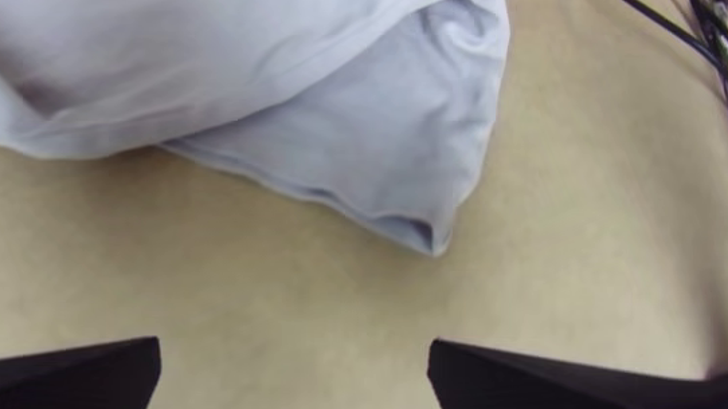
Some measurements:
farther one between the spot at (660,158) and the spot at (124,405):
The spot at (660,158)
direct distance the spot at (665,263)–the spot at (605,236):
3 centimeters
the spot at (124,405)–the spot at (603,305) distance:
16 centimeters
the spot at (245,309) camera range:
15 centimeters
